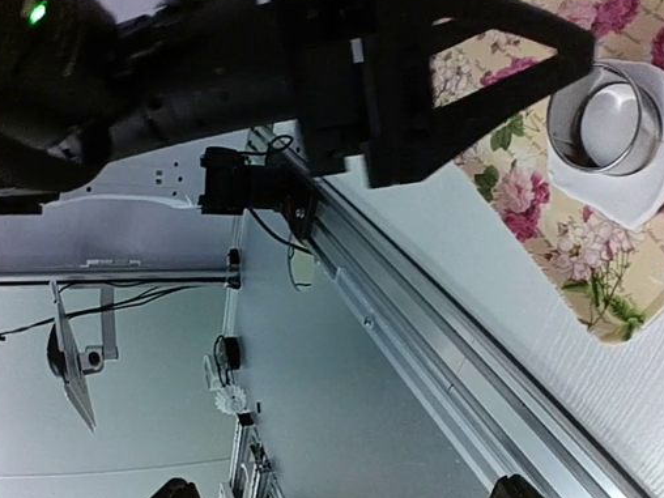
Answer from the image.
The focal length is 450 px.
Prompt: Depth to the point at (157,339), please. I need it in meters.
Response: Looks like 1.242 meters.

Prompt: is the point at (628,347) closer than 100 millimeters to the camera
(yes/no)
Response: No

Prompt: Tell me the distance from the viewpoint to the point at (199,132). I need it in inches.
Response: 6.2 inches or so.

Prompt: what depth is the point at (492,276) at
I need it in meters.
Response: 0.317 meters or so.

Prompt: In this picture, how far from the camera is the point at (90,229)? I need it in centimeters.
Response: Somewhere near 74.5 centimeters.

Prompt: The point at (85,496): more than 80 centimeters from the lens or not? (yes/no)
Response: Yes

